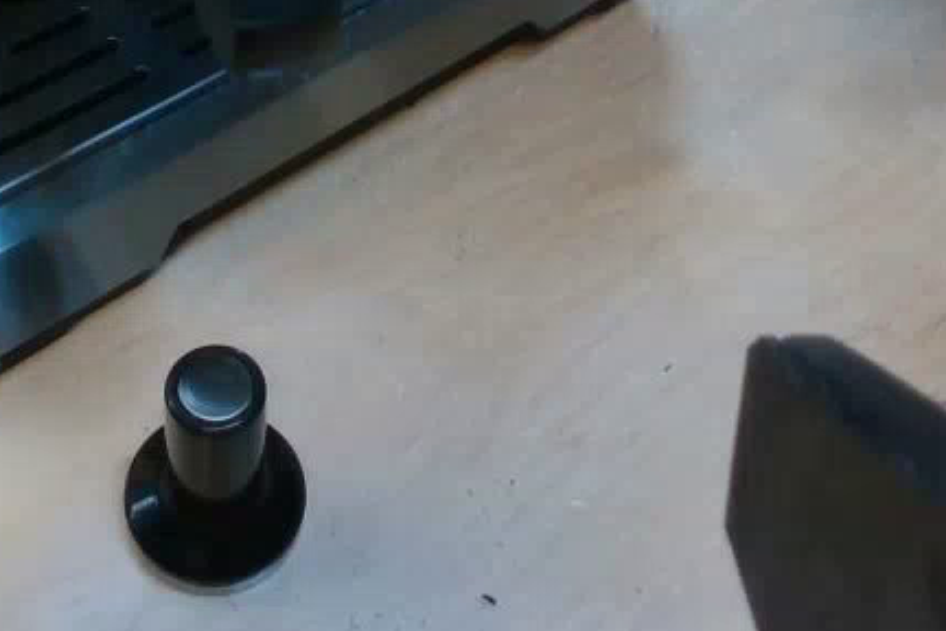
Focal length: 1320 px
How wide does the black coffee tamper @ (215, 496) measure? I'd put it at 0.047 m.
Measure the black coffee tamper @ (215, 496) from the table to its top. Its top is 0.068 m up.
